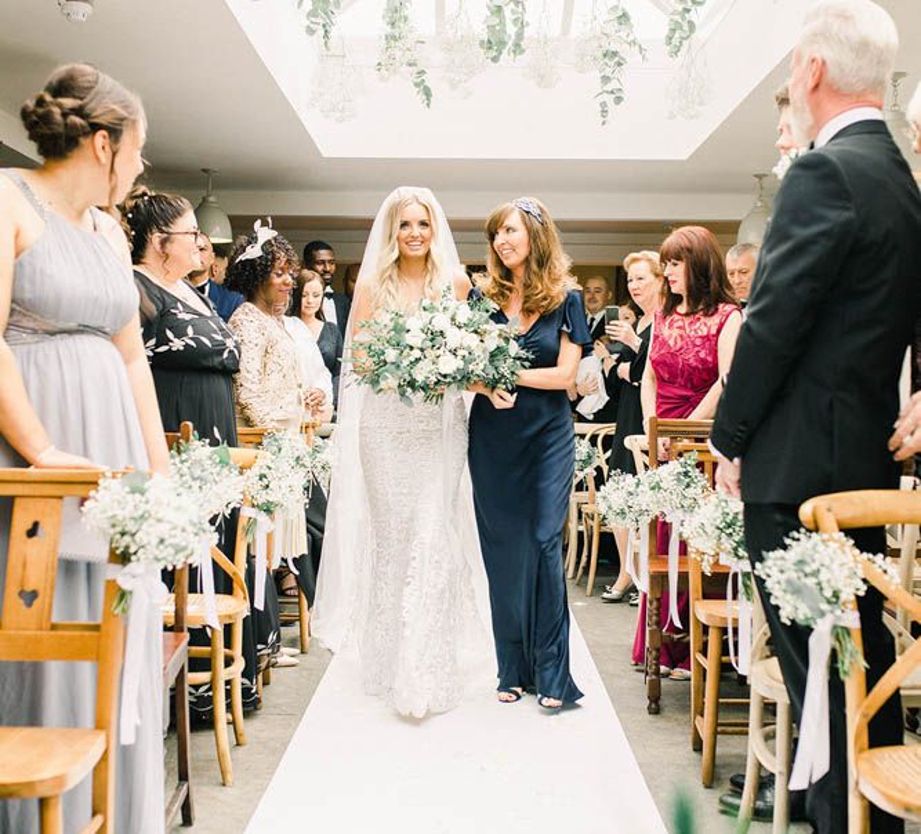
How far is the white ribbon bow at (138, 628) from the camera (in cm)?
180.8
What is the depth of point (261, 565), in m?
3.279
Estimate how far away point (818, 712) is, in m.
1.723
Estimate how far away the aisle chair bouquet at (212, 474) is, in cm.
250.2
